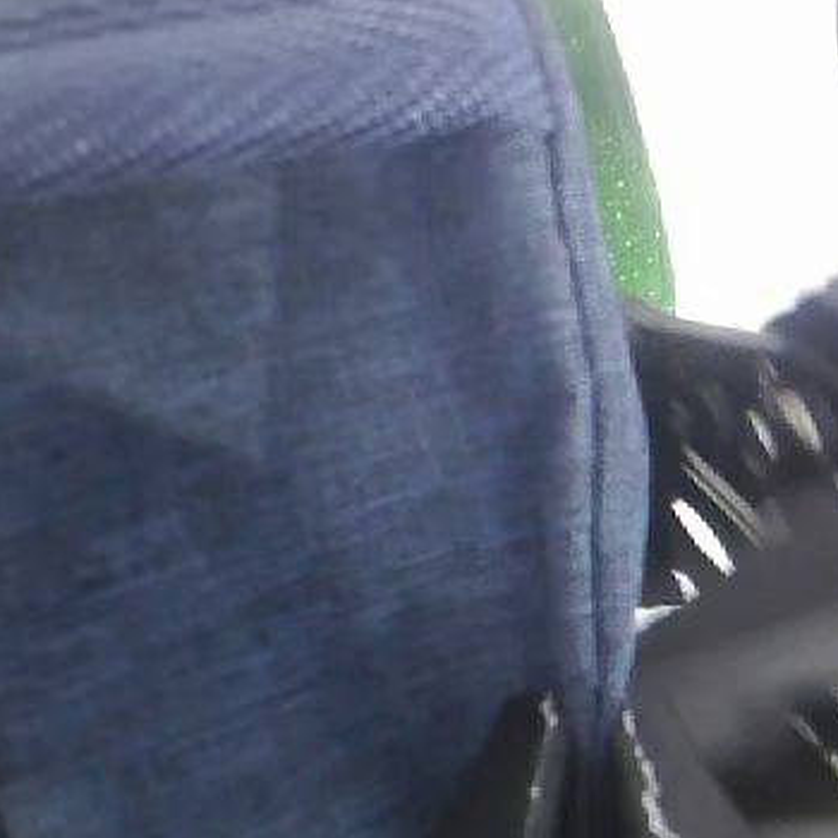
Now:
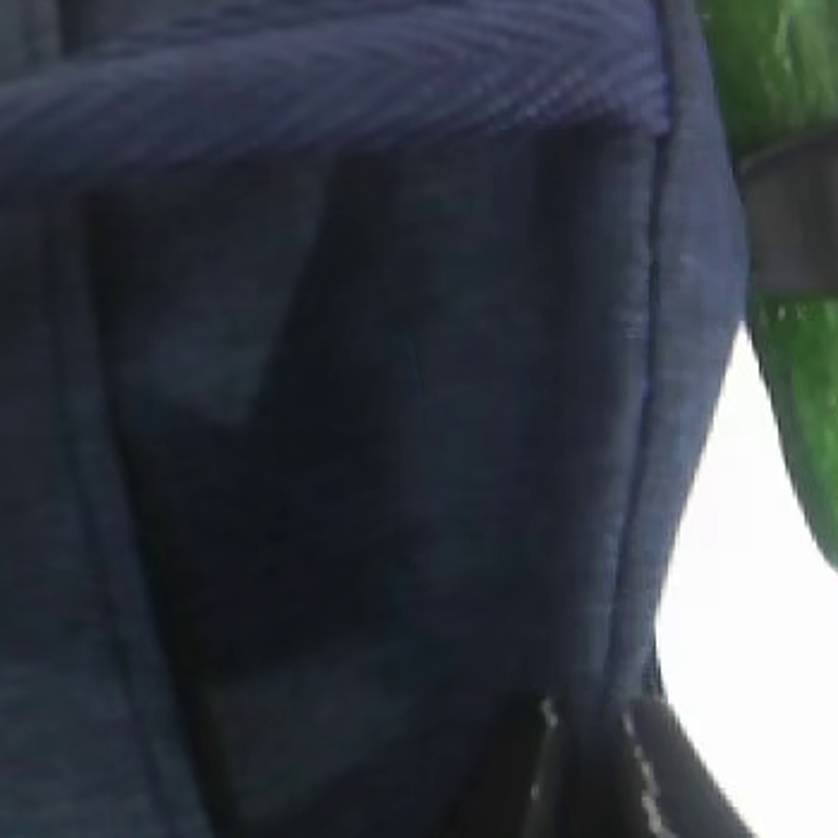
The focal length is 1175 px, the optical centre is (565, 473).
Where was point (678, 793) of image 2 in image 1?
on the gripper
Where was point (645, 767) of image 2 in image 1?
on the gripper
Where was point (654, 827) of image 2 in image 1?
on the gripper
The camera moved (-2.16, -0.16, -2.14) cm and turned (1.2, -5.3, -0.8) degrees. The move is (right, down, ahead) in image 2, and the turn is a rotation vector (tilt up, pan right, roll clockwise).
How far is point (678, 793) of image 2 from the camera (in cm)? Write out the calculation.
Match in image 1: it moves with the camera, so can't triangulate
Depth by eye ≈ 10.4 cm
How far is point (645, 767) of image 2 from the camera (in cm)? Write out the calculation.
Match in image 1: it moves with the camera, so can't triangulate
Depth by eye ≈ 10.2 cm
